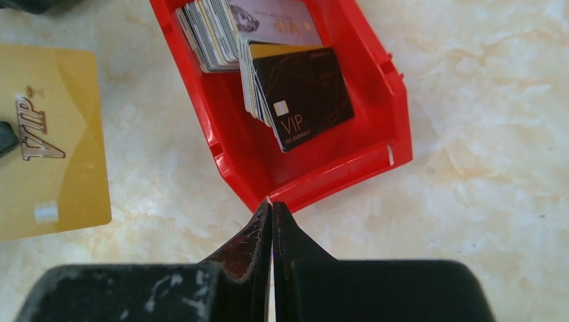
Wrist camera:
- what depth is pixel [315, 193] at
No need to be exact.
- 9 in
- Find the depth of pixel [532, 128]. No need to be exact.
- 9 in
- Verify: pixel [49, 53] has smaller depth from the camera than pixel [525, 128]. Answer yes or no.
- yes
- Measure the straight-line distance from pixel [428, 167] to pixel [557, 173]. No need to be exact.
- 4 in
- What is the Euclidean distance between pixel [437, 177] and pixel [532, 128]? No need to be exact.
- 3 in
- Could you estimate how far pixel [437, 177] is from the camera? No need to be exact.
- 9 in
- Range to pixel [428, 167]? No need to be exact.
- 10 in
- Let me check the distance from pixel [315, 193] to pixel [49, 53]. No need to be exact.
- 7 in
